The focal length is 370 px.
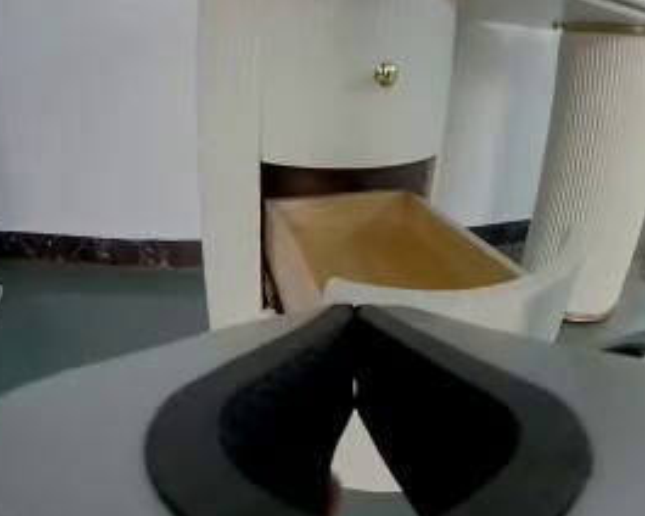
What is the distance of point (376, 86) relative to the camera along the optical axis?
14.24 inches

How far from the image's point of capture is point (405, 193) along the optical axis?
0.49 metres

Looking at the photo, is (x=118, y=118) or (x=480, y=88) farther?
(x=480, y=88)

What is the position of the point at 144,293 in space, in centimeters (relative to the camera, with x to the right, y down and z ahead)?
(-45.6, 10.8, 94.8)

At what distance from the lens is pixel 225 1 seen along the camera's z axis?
0.34m

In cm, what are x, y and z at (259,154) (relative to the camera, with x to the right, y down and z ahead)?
(-7.5, -11.7, 41.4)

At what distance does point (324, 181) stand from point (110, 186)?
0.72 m

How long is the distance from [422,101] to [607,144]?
55.7 centimetres

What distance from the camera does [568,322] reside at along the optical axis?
898mm

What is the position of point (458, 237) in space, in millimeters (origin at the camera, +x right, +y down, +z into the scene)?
(166, -20, 440)

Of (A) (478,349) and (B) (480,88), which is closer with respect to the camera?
(A) (478,349)

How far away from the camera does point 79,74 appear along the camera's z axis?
0.74 metres

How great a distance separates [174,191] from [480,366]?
0.97 metres

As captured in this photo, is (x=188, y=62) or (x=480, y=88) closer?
(x=188, y=62)

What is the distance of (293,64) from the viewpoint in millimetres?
351

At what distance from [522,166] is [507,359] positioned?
1208 millimetres

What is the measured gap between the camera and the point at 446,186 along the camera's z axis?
3.489ft

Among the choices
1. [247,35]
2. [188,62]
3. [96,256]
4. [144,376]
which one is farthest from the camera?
[96,256]

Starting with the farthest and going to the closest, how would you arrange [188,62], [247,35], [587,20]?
[188,62] > [587,20] > [247,35]

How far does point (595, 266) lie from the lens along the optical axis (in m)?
0.79

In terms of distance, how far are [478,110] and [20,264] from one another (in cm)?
140.9

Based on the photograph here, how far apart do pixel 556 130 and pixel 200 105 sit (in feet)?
2.57

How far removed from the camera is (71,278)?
37.17 inches
